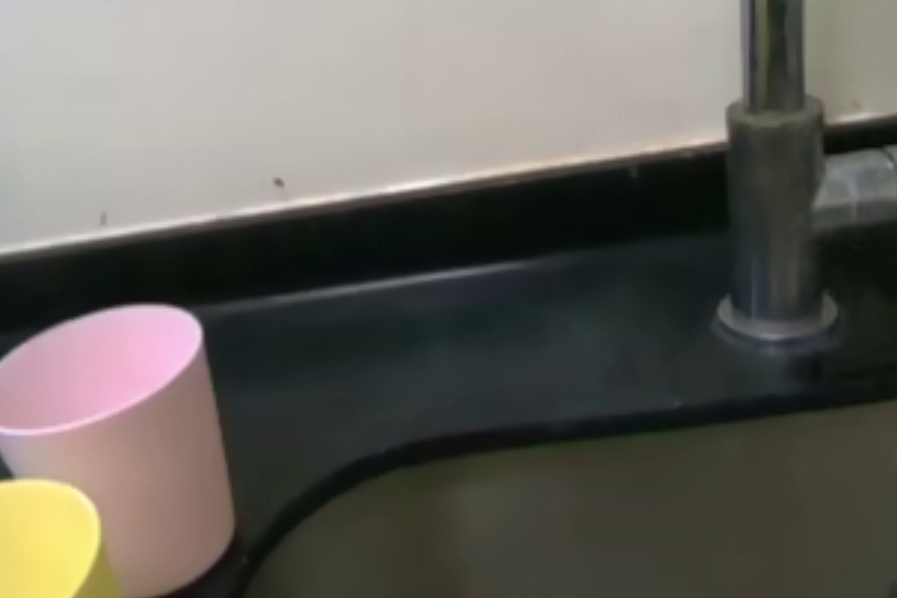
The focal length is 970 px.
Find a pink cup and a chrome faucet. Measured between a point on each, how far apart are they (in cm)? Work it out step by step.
Pink cup: at (84, 392), depth ≈ 36.0 cm
Chrome faucet: at (806, 196), depth ≈ 39.3 cm
Offset across the image ≈ 29.2 cm
Depth offset = 39.3 - 36.0 = 3.3 cm
Distance = √(offset across the image² + depth offset²) = √(29.2² + 3.3²) = 29.4 cm
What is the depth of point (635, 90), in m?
0.494
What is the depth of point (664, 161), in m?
0.497
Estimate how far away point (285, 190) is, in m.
0.526
